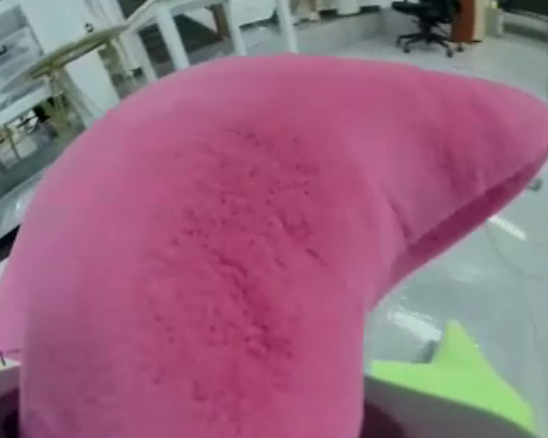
Operator: Looking at this photo, what's the depth of pixel <191, 27>? (Unit: m)
Robot: The distance from the camera to pixel <191, 27> is 3.84 meters.
Operator: Looking at this photo, what's the depth of pixel <34, 93>? (Unit: m)
Robot: The distance from the camera to pixel <34, 93> is 0.74 meters.
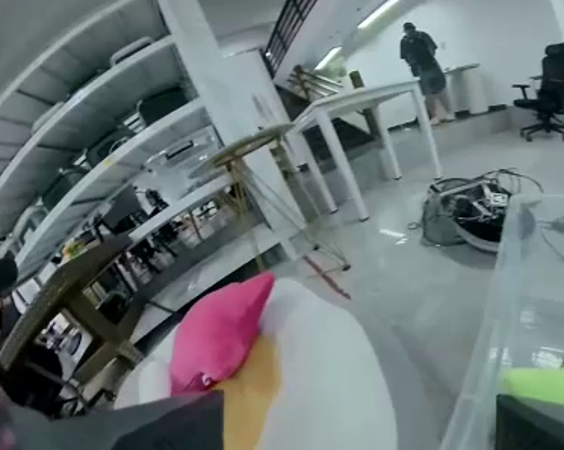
Operator: Looking at this photo, what's the depth of pixel <378, 426>? (Unit: m)
Robot: The distance from the camera to pixel <378, 426> is 0.19 meters.
Operator: Looking at this photo, what's the depth of pixel <345, 236>? (Unit: m)
Robot: The distance from the camera to pixel <345, 236> is 1.40 meters.
